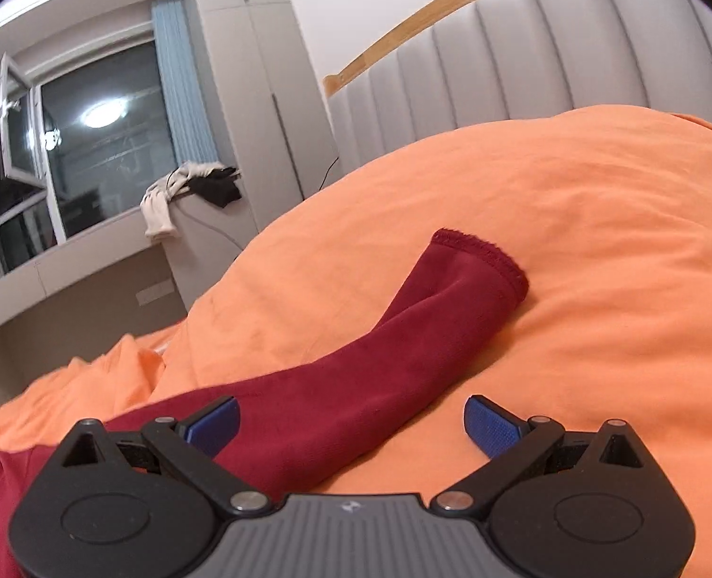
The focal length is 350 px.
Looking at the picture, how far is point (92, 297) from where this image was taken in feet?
5.78

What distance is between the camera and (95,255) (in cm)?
134.7

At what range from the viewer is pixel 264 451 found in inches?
6.04

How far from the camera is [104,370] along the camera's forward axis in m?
0.41

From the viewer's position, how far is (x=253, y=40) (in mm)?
1525

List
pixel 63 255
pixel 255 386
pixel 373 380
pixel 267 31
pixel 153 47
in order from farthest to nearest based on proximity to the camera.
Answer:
pixel 153 47, pixel 267 31, pixel 63 255, pixel 255 386, pixel 373 380

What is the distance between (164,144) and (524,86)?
2.48 m

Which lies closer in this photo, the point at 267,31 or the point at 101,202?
the point at 267,31

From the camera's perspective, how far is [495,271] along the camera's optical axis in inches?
6.10

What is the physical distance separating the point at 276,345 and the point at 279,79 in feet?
6.14

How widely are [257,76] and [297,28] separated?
0.43m

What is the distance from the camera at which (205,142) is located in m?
1.91

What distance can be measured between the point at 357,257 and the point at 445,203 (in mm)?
65

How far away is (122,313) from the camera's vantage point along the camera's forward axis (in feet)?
6.14

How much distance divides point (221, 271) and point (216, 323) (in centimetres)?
146.2

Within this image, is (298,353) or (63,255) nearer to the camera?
(298,353)

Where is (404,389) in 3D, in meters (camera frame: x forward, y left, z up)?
(0.150, -0.021, -0.045)

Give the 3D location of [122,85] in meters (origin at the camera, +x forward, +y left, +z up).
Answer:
(1.889, 1.756, 1.595)

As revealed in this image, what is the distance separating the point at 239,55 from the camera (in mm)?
1513

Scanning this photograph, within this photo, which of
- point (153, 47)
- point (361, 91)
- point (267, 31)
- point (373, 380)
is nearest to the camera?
point (373, 380)

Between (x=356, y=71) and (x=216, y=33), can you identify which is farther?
(x=216, y=33)

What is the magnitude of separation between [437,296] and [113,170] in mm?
2710

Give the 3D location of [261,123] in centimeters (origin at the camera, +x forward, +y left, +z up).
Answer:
(163.2, 48.5, 86.7)
